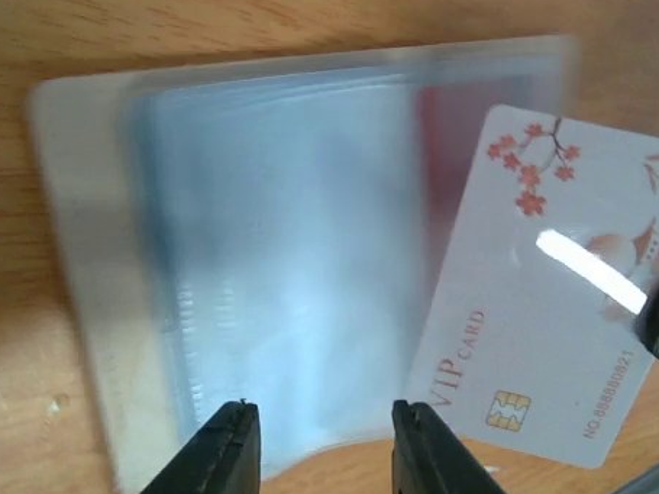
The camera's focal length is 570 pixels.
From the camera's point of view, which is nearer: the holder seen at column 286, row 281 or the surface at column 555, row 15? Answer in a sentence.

When the holder seen at column 286, row 281 and the surface at column 555, row 15 are compared by distance to the camera, the closer is the holder seen at column 286, row 281.

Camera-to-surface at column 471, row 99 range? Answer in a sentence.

In this image, the depth of the surface at column 471, row 99 is roughly 6.4 inches.

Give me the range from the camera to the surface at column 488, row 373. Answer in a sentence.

Looking through the camera, the surface at column 488, row 373 is about 5.4 inches away.

